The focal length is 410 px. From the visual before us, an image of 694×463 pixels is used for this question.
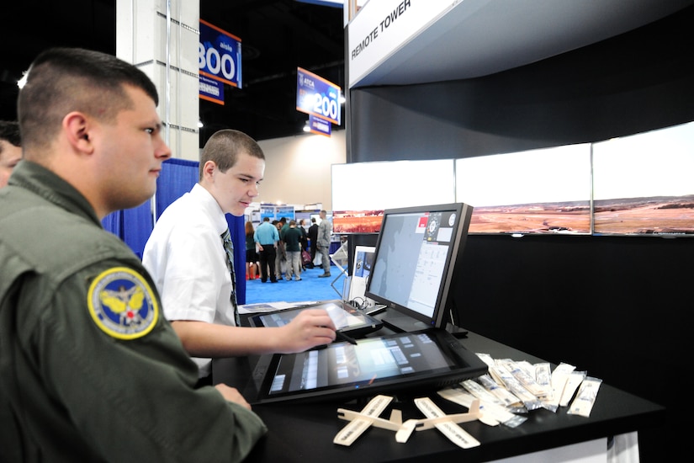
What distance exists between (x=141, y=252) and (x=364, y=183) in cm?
213

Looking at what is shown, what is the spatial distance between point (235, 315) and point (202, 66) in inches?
173

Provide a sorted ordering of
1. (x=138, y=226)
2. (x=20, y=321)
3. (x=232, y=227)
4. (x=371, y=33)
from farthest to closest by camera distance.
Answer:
(x=232, y=227), (x=138, y=226), (x=371, y=33), (x=20, y=321)

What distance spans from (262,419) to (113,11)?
8.51 m

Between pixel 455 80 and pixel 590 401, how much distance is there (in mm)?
3015

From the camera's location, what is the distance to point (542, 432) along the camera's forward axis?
654mm

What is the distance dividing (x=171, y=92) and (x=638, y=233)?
3.97 m

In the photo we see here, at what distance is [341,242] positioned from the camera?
10711 millimetres

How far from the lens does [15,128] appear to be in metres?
1.74

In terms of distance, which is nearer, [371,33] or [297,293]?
[371,33]

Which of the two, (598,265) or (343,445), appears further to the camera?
(598,265)

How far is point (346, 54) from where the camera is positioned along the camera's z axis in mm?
3539

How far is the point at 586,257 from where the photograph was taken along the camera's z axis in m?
2.54

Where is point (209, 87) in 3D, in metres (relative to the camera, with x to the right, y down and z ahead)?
(-1.65, -1.73, 4.87)

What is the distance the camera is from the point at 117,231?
349 centimetres

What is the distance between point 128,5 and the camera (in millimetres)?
3801

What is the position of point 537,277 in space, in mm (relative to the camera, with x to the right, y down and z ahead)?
(1324, 319, 2830)

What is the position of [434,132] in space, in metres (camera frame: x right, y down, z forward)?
(0.73, -0.82, 3.38)

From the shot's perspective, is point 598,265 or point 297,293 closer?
point 598,265

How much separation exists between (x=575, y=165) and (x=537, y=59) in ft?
3.06

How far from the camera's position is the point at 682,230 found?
194 centimetres

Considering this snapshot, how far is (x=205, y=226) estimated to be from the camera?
1.14 metres

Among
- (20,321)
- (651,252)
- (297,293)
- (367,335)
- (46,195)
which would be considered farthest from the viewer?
(297,293)
